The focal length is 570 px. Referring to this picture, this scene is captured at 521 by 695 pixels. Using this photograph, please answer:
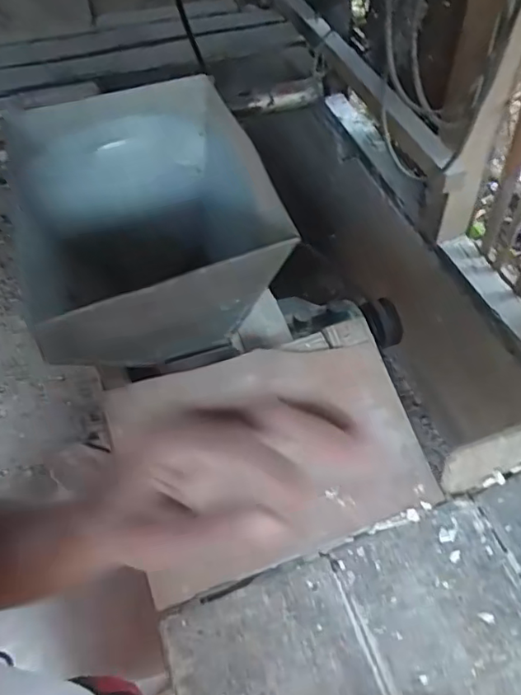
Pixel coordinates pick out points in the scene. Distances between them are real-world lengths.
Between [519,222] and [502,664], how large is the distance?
94.2cm

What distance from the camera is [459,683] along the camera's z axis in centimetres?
50.7

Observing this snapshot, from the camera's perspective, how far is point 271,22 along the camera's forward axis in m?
2.064

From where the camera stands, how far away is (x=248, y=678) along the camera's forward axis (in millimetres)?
503

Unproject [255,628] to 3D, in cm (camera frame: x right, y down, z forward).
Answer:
(-0.5, 25.8, 52.7)

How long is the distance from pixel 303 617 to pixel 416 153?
3.812 feet

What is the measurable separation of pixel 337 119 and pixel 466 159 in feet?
2.280

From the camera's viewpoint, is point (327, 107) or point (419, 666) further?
point (327, 107)

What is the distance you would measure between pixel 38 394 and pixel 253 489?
165.8 centimetres

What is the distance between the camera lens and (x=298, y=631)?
1.728 feet

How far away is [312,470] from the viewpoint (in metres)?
0.598

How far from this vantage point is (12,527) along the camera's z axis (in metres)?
0.377

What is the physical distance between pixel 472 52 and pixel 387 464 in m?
0.748

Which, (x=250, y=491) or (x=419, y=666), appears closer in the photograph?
(x=250, y=491)

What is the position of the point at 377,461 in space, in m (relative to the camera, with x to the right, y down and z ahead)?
(0.127, 0.123, 0.612)

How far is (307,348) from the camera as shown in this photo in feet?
2.130

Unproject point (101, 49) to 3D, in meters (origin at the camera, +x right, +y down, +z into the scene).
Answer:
(-0.570, -1.073, 2.017)

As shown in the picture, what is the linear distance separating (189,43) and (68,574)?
205.4 cm

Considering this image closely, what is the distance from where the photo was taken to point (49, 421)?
5.619 ft

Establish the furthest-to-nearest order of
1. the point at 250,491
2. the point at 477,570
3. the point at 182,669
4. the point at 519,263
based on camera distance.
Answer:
the point at 519,263 > the point at 477,570 > the point at 182,669 > the point at 250,491

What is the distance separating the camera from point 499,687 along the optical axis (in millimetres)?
508

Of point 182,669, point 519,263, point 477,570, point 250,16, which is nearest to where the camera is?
point 182,669

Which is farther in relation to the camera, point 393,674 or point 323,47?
point 323,47
